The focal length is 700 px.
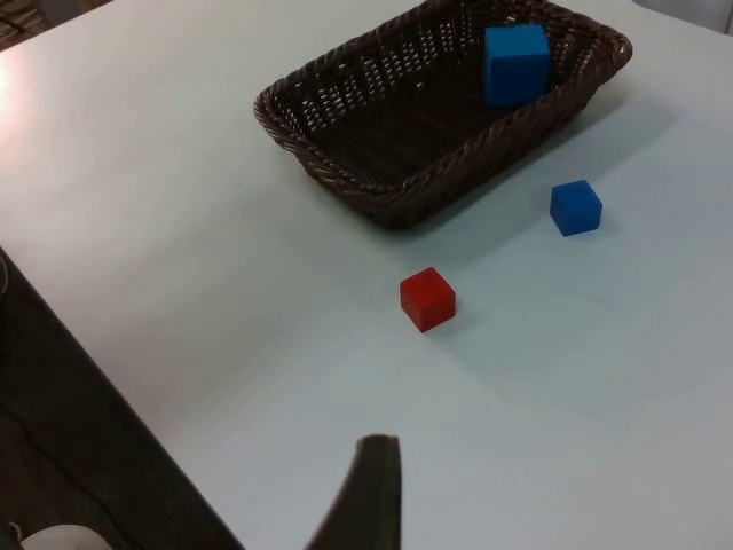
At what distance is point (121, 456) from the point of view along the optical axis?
4.305ft

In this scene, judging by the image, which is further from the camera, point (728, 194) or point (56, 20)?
point (56, 20)

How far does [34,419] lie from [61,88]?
83.8 cm

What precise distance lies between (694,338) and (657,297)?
0.041m

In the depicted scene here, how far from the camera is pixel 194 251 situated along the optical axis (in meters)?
0.578

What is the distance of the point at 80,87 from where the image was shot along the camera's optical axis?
0.769 m

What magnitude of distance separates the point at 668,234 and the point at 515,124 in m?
0.143

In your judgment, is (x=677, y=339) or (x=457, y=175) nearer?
(x=677, y=339)

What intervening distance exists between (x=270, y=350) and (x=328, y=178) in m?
0.137

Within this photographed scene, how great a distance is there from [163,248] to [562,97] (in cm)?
34.9

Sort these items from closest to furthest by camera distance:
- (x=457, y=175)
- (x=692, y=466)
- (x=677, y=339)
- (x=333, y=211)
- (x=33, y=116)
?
(x=692, y=466) → (x=677, y=339) → (x=457, y=175) → (x=333, y=211) → (x=33, y=116)

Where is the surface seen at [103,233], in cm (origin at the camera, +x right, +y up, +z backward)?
(-22.5, 5.3, -60.5)

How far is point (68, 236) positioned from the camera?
23.85 inches

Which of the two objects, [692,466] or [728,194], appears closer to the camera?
[692,466]

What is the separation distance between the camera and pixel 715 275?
19.91 inches

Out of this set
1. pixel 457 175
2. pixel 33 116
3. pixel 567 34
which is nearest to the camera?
pixel 457 175

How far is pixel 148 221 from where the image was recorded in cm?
60.9

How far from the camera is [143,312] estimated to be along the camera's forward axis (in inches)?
21.18

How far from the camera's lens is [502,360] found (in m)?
0.475

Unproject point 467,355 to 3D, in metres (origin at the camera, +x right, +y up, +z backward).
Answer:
(0.071, -0.042, -0.480)

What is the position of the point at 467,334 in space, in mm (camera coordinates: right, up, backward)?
(72, -28, -492)

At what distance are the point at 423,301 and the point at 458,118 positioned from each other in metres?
0.238

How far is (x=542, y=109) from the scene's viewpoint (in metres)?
0.555
